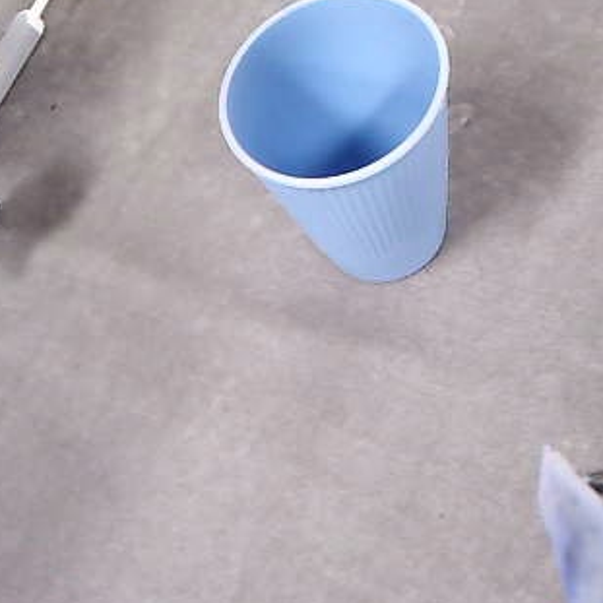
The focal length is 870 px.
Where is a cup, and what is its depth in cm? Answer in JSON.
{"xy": [342, 126], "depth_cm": 36.9}
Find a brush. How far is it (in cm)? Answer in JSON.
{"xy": [2, 59], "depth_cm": 50.3}
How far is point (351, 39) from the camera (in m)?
0.331
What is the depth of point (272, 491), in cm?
36.8
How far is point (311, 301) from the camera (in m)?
0.396
